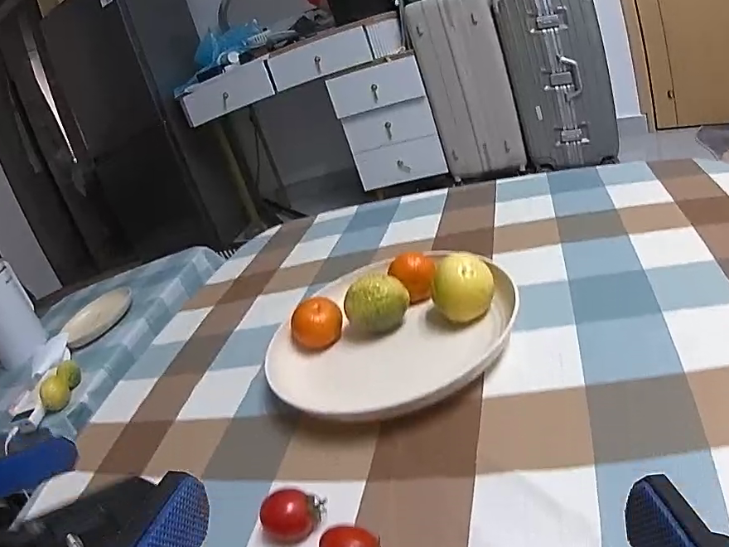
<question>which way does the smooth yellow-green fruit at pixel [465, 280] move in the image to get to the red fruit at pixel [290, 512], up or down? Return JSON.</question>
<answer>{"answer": "down"}</answer>
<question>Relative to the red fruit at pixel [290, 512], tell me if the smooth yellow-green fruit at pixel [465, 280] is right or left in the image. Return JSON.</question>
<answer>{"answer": "right"}</answer>
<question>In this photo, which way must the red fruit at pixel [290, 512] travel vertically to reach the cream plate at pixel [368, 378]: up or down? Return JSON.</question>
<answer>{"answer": "up"}</answer>
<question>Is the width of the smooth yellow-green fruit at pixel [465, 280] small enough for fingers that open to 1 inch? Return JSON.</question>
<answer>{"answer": false}</answer>
